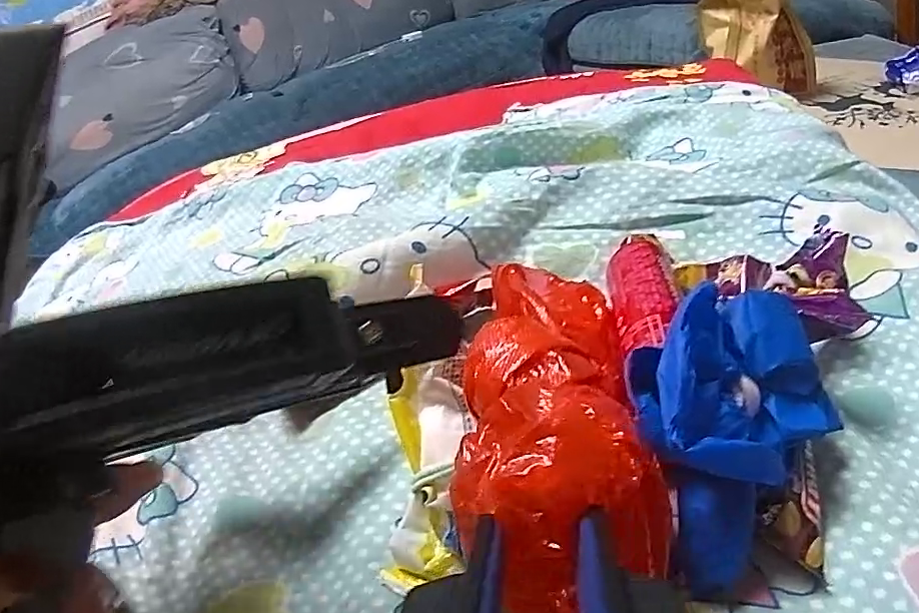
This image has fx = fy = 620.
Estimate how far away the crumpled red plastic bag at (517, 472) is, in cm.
14.2
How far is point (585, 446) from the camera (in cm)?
13.1
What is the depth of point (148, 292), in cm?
38.7
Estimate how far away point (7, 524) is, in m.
0.074
